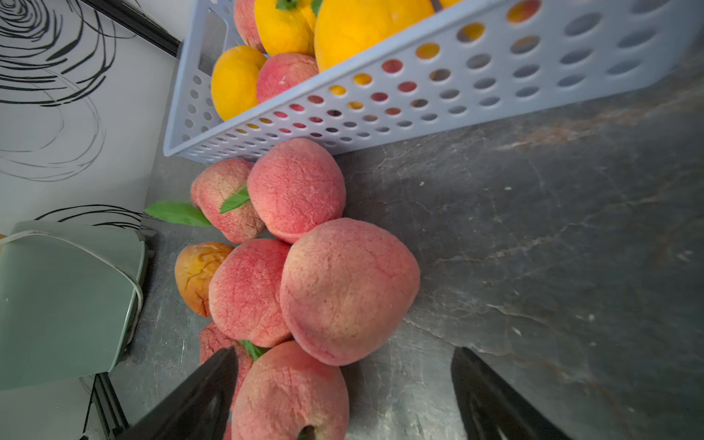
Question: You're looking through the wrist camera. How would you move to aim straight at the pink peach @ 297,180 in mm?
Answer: left by 29, up by 42

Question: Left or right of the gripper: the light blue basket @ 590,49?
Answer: right

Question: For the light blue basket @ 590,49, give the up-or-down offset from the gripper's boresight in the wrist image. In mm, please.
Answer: up by 99

